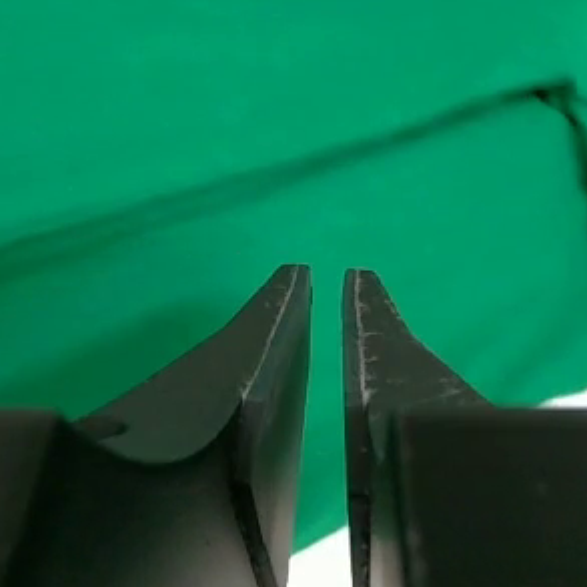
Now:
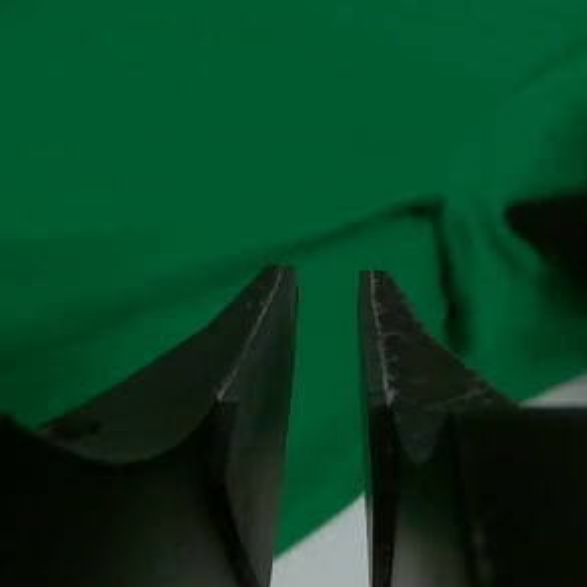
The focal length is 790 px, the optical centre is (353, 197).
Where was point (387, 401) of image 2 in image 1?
on the gripper
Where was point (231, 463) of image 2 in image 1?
on the gripper
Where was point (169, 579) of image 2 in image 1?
on the gripper
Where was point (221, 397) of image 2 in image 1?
on the gripper
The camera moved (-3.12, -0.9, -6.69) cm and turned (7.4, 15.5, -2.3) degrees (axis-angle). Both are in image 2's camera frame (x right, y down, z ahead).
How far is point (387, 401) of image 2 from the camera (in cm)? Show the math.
In image 1: it moves with the camera, so can't triangulate
Estimated depth: about 8.3 cm
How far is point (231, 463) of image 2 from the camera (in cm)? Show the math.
In image 1: it moves with the camera, so can't triangulate
Estimated depth: about 7.5 cm
